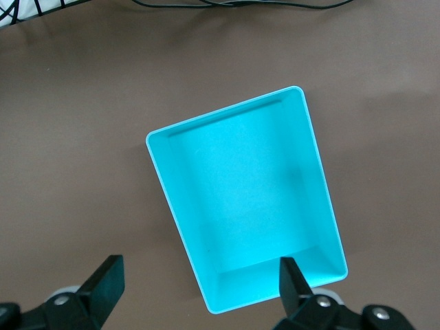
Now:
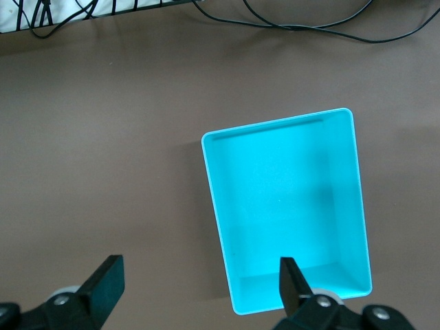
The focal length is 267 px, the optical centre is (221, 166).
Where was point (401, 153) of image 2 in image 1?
[369, 124]
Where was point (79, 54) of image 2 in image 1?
[12, 64]
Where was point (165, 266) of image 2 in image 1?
[141, 271]
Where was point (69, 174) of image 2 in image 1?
[27, 192]
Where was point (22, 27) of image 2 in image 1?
out of view
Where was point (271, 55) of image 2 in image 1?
[217, 37]
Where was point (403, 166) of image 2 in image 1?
[374, 137]
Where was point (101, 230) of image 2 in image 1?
[70, 244]
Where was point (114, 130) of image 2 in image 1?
[65, 139]
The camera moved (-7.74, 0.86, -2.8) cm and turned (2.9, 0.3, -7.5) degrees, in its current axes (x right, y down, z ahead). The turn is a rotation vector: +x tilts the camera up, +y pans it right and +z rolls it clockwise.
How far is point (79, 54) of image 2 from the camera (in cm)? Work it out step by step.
In image 1: (12, 64)
Lens distortion: small
Corrected for the turn = (12, 64) rotated by (-2.9, -0.3, 7.5) degrees = (28, 53)
Shift in x = 28 - 79 = -51 px
Pixels from centre = 28 - 221 = -193 px
Depth = (focal length · move right - pixels from centre · move ahead) / shift = (267 · (-7.74) - (-193) · (-2.8)) / (-51) = (-2066.58 - 540.4) / (-51) = -2606.98 / (-51) = 51.1 cm
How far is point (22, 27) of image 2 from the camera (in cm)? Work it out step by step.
In image 1: out of view, so can't triangulate
Estimated depth ≈ 50.7 cm
